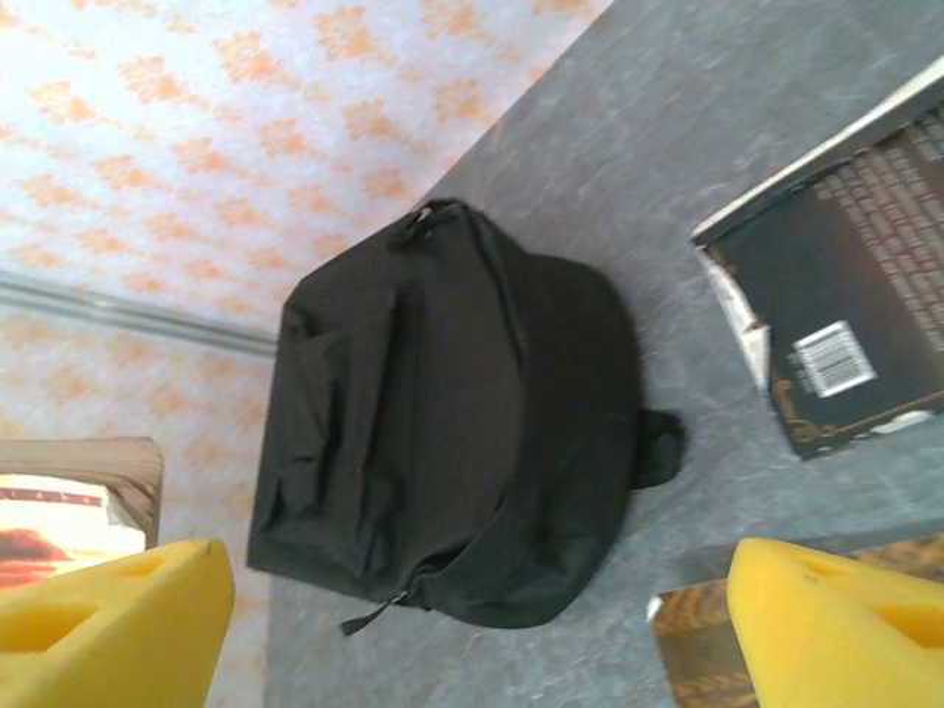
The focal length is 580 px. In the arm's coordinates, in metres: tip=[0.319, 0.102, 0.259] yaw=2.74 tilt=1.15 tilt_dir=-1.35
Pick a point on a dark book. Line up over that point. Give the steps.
Dark book: at (841, 325)
Where the gripper would land: right of the image
Offset right in the image ≈ -0.013 m
Offset up in the image ≈ 0.111 m
Image right, in the arm's axes = (cos(yaw), sin(yaw)) = (cos(2.74), sin(2.74)) = (-0.920, 0.391)
Image up, in the arm's axes = (-sin(yaw), cos(yaw)) = (-0.391, -0.920)
Move = offset right × image right + offset up × image up = -0.013 × (-0.920, 0.391) + 0.111 × (-0.391, -0.920) = (-0.031, -0.107) m
New position = tip + move = (0.319, 0.102) + (-0.031, -0.107) = (0.288, -0.005) m
Length of the move = √((-0.031)² + (-0.107)²) = 0.111 m
Lined up before moving (within 0.02 m)? 0.111 ≥ 0.02, so no
